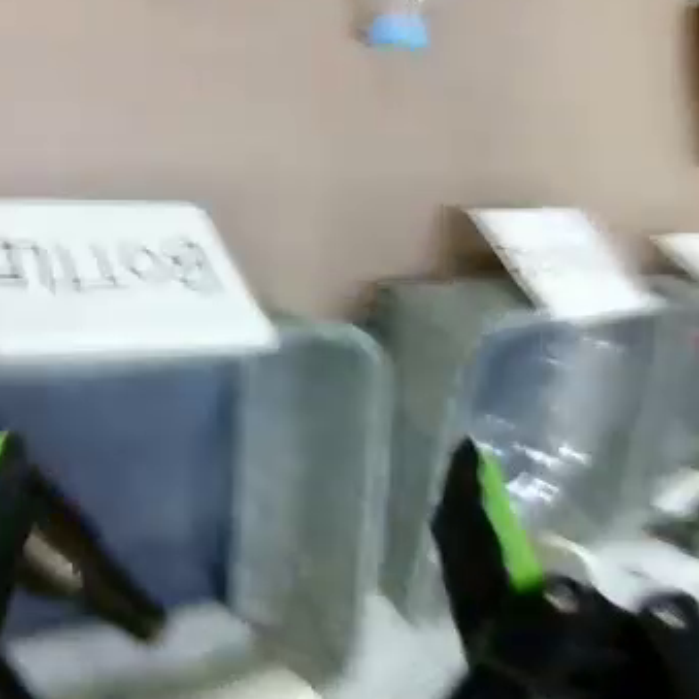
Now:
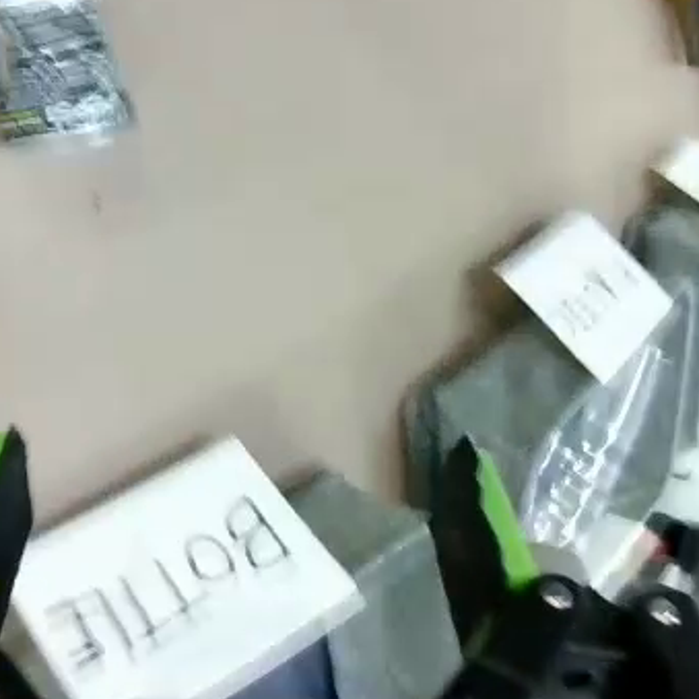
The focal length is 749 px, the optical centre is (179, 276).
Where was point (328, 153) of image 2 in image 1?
[342, 38]
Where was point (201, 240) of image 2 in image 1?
[218, 44]
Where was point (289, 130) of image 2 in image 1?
[314, 4]
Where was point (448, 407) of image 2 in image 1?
[404, 296]
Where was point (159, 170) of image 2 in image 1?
out of view
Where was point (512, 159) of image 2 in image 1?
[511, 141]
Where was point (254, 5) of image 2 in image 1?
out of view
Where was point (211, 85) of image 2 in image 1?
out of view
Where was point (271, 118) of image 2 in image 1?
out of view
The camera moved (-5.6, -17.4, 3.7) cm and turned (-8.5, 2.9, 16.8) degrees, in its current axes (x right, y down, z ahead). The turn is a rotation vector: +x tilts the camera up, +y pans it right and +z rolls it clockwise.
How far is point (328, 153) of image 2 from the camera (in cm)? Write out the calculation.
Same point in image 1: (342, 38)
Lens distortion: too large to triangulate
Depth by eye ≈ 39.9 cm
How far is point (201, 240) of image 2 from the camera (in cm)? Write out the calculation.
Same point in image 1: (218, 44)
Lens distortion: too large to triangulate
Depth by eye ≈ 35.6 cm
